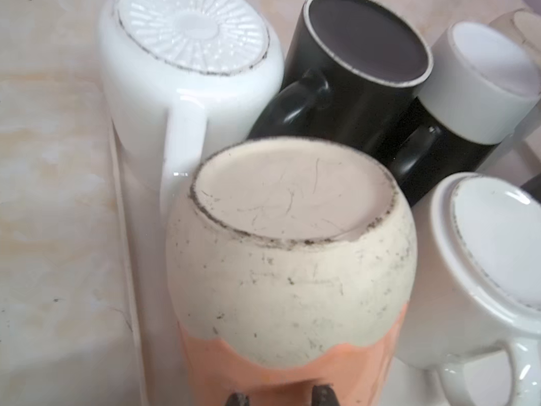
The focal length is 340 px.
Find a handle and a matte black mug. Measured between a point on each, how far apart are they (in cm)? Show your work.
Handle: pixel (305, 96), depth ~ 17.2 cm
Matte black mug: pixel (359, 58), depth ~ 17.6 cm
Difference across the image ~ 3.4 cm
Depth difference = 17.6 - 17.2 = 0.4 cm
Total distance = sqrt(difference across the image**2 + depth difference**2) = sqrt(3.4**2 + 0.4**2) = 3.4 cm
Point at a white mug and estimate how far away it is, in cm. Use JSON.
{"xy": [498, 278], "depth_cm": 14.9}
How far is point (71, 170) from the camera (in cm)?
21.0
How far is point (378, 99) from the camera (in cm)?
17.7
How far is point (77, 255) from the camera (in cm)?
18.6
